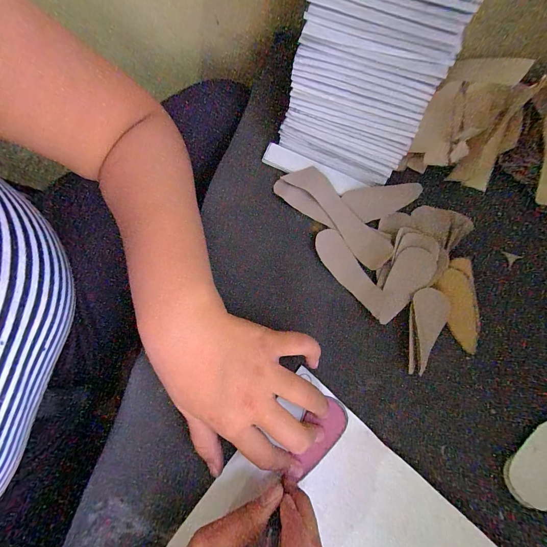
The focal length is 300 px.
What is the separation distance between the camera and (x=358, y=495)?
229 mm

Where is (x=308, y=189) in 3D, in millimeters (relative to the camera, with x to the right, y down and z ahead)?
(33, -78, 278)

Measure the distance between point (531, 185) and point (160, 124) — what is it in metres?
0.337

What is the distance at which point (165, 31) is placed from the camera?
39.6cm

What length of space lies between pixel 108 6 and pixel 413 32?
15.56 inches

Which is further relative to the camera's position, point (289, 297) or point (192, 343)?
point (289, 297)

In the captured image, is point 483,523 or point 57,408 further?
point 57,408

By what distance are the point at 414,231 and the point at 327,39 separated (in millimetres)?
164

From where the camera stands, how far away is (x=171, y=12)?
1.217 feet

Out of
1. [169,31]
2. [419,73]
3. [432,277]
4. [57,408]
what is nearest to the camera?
[419,73]

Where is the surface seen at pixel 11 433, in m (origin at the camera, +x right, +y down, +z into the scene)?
(-0.174, 0.106, 0.199)

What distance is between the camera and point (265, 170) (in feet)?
0.941

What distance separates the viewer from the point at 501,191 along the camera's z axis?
27.8 centimetres

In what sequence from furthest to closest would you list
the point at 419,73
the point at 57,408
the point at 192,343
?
the point at 57,408 > the point at 419,73 > the point at 192,343

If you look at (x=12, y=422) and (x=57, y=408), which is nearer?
(x=12, y=422)

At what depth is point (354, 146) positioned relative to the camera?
0.848 feet

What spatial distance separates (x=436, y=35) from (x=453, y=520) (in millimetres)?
337

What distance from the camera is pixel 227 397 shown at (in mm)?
191

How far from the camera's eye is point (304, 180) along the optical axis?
0.915ft

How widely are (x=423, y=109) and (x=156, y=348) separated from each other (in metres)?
0.261

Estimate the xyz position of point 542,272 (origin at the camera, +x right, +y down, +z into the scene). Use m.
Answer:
(0.240, -0.001, 0.266)

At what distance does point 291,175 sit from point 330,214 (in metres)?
0.052

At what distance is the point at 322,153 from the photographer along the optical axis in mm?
274
